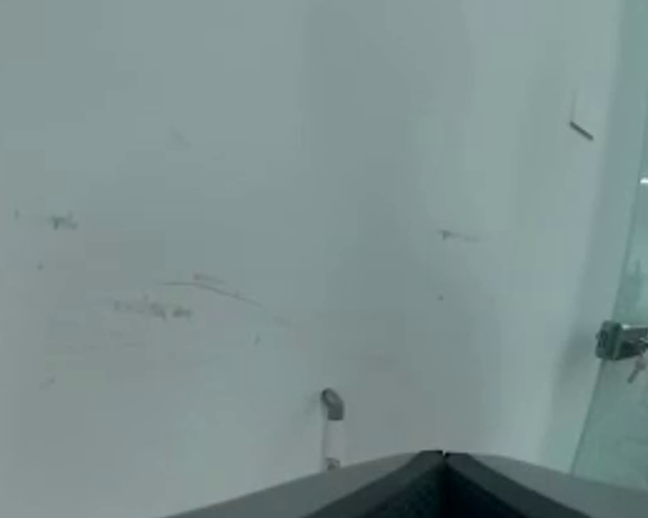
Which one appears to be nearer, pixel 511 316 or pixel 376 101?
pixel 376 101

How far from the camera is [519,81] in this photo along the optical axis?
55.1 centimetres

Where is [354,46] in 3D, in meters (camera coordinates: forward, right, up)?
(0.457, 0.026, 0.273)

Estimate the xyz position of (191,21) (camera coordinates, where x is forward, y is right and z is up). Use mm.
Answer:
(395, -158, 257)

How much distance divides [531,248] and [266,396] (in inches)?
19.86

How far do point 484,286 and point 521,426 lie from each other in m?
0.353

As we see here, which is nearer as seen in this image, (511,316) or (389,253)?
(389,253)

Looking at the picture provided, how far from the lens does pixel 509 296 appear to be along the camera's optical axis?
1.989ft

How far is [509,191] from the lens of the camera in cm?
57.4

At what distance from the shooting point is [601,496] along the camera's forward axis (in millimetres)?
57

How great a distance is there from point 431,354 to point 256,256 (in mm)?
305

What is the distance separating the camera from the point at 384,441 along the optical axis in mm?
552

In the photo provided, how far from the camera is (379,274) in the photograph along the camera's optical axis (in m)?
0.514

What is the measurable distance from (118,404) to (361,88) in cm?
47.6

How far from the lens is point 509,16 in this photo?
0.525 meters

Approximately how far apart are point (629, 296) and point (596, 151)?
0.352 metres

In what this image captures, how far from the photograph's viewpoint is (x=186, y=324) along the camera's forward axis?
17.38 inches

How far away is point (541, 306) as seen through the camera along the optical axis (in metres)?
0.642

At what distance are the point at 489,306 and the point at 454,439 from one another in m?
0.251

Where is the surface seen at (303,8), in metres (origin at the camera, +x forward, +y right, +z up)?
(0.430, -0.039, 0.303)

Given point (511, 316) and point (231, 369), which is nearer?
point (231, 369)

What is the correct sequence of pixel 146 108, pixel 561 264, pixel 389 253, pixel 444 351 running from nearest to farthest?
pixel 146 108
pixel 389 253
pixel 444 351
pixel 561 264

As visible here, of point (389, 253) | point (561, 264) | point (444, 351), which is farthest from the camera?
point (561, 264)
